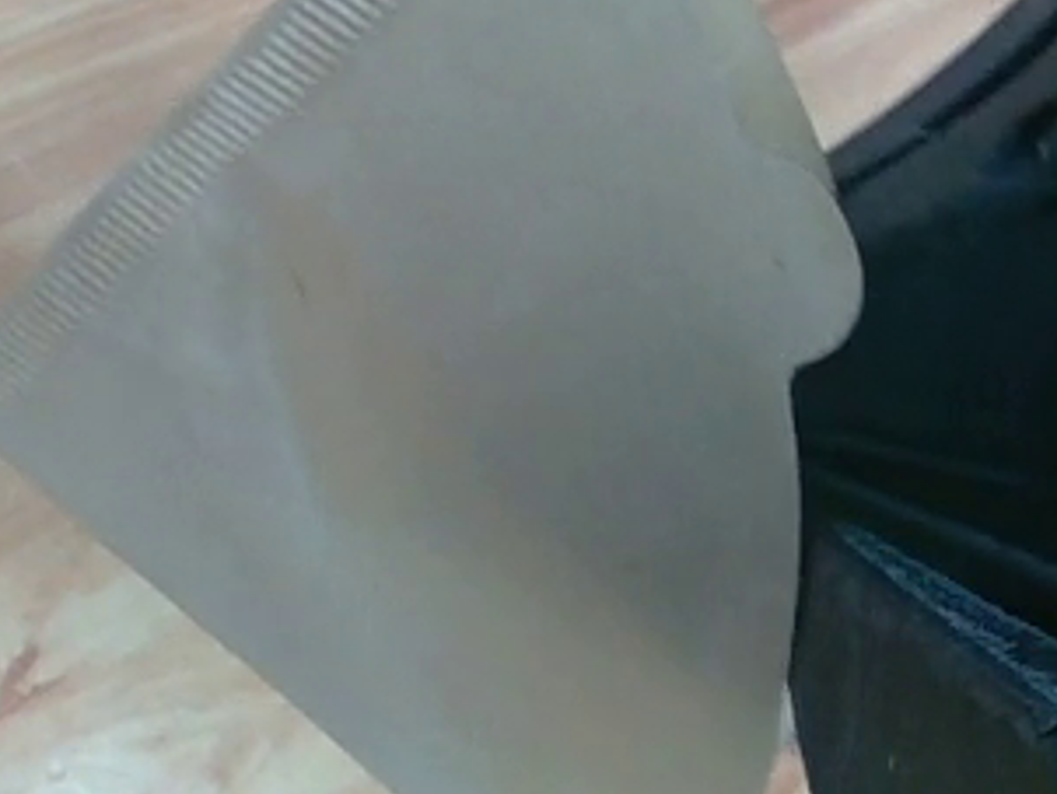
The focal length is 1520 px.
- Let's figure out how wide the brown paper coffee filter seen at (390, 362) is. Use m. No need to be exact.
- 0.08 m
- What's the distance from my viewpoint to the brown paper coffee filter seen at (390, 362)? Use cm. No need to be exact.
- 16 cm
